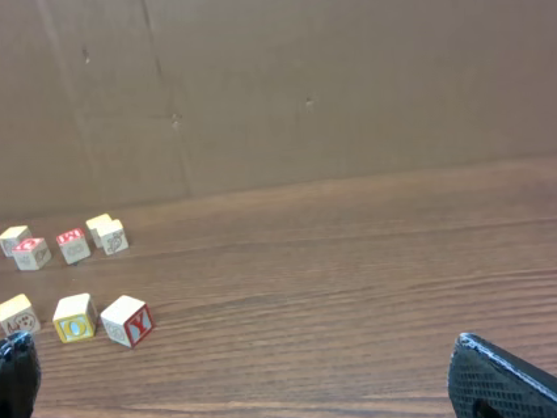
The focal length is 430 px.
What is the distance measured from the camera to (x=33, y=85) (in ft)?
1.906

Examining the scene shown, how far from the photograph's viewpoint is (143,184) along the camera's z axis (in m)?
0.646

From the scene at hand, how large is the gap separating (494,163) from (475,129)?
5.6 cm

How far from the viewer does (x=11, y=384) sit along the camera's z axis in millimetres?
81

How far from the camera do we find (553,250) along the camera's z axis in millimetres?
417

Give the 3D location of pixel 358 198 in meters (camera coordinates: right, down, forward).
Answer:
(0.103, -0.014, 0.569)

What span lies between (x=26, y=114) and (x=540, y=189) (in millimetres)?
698

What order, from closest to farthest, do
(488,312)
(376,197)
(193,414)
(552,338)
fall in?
(193,414) → (552,338) → (488,312) → (376,197)

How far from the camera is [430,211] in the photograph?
51.2 centimetres

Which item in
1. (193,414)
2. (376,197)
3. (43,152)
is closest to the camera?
(193,414)

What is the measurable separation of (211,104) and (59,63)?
0.221 meters

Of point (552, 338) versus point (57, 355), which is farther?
point (57, 355)

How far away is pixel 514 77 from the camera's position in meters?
0.561

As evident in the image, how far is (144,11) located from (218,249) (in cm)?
32.3

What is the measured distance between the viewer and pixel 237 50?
55.2 cm

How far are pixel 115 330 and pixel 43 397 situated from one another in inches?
2.93

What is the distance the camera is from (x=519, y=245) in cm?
43.0

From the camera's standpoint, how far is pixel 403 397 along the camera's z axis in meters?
0.297

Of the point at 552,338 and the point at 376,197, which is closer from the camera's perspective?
the point at 552,338

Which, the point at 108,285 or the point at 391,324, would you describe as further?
the point at 108,285

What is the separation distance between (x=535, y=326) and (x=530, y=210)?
0.191 m

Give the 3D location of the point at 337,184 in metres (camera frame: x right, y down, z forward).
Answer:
(0.082, -0.036, 0.615)

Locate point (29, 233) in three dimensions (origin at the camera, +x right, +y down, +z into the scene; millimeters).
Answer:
(-347, 35, 562)
